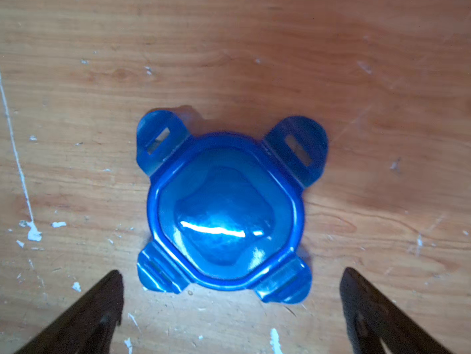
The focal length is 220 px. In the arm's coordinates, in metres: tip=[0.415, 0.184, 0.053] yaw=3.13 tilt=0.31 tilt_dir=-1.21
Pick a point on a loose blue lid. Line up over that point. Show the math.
Loose blue lid: pixel (224, 215)
Where the gripper would land: (240, 244)
Offset right in the picture ~ -0.008 m
Offset up in the picture ~ 0.016 m
Picture right, in the arm's axes = (cos(yaw), sin(yaw)) = (cos(3.13), sin(3.13)) = (-1.000, 0.012)
Picture up, in the arm's axes = (-sin(yaw), cos(yaw)) = (-0.012, -1.000)
Move = offset right * picture right + offset up * picture up = -0.008 * (-1.000, 0.012) + 0.016 * (-0.012, -1.000) = (0.008, -0.016) m
New position = tip + move = (0.415, 0.184) + (0.008, -0.016) = (0.423, 0.168) m
Length of the move = sqrt(0.008**2 + (-0.016)**2) = 0.018 m
Lined up before moving (within 0.02 m)? 0.018 < 0.02, so yes
